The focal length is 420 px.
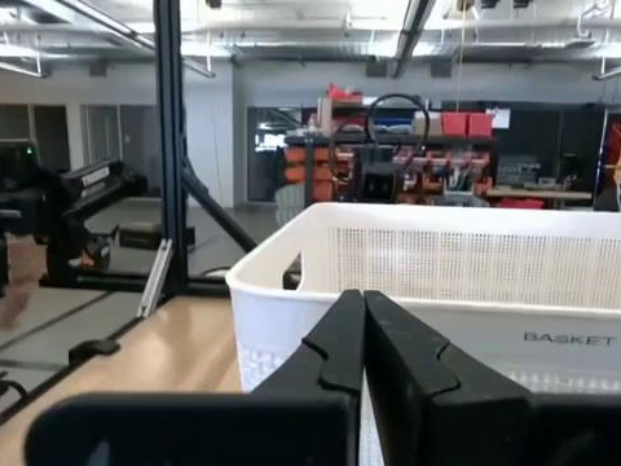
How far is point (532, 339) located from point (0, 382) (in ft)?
1.642

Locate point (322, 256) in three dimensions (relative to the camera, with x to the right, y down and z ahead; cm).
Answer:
(1.2, 2.4, 41.1)

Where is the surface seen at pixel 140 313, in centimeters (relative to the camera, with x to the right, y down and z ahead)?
(-28.2, 13.4, 69.9)

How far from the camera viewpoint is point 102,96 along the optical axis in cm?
494.4

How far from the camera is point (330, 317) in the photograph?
85mm

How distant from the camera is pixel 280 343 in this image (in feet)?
0.527

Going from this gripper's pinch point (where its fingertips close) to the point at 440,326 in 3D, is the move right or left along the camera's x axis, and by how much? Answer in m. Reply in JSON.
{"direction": "right", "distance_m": 0.034}

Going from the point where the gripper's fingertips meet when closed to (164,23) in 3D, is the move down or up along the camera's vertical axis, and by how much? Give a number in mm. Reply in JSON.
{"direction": "up", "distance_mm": 378}

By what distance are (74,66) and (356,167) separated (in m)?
5.453

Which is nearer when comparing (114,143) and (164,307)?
(164,307)

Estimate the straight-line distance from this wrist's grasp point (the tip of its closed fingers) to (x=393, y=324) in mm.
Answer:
27

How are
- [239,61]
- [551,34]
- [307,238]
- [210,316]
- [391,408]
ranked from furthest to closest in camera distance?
[239,61], [551,34], [210,316], [307,238], [391,408]

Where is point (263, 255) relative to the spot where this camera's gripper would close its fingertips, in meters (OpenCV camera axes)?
(-0.038, -0.007, 0.121)

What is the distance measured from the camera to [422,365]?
6.5 cm

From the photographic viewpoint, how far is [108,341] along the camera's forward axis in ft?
1.959

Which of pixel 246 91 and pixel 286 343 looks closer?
pixel 286 343

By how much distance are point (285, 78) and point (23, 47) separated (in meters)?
2.991

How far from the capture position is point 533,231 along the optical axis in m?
0.400

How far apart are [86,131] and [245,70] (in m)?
2.018

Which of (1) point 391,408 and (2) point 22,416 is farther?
(2) point 22,416

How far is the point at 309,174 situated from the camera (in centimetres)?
259.4

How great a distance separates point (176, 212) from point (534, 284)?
599mm

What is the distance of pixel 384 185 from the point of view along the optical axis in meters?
0.594

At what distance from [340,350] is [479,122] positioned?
2393 mm

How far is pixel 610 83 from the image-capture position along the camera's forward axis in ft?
14.025

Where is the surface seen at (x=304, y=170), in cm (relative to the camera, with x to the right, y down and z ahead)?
(-3.5, -39.3, 264.3)

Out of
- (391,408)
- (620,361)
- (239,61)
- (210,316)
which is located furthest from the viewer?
(239,61)
